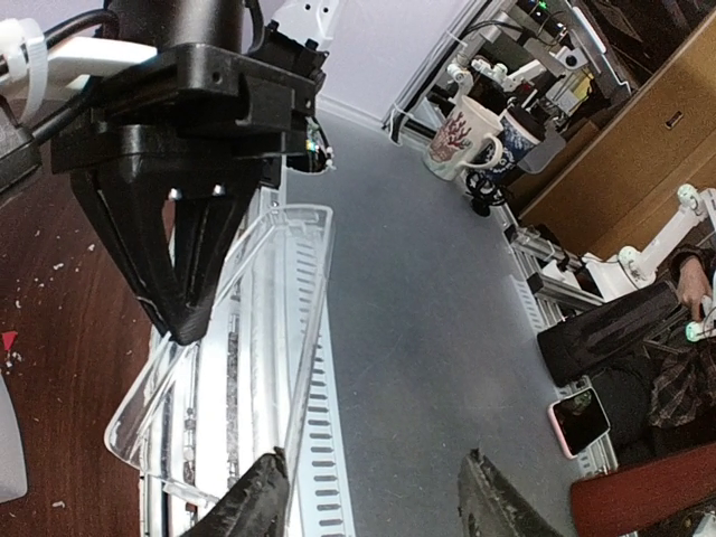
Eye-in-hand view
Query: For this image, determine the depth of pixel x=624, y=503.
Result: Maybe 28.8 cm.
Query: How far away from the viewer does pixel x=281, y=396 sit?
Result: Somewhere near 26.8 cm.
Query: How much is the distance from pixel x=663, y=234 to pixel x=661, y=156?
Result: Around 197.7 cm, point to point.
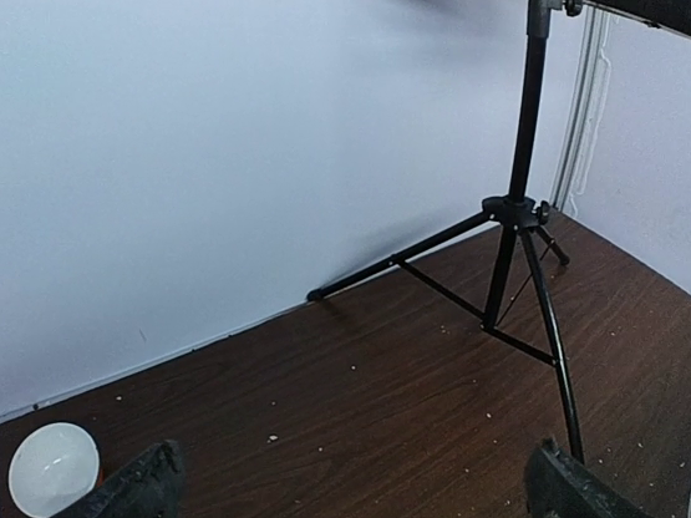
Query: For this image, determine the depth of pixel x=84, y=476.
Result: Maybe 35.2 cm.
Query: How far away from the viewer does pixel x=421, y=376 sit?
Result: Somewhere near 50.5 cm.
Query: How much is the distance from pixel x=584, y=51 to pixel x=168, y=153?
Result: Around 78.5 cm, point to point.
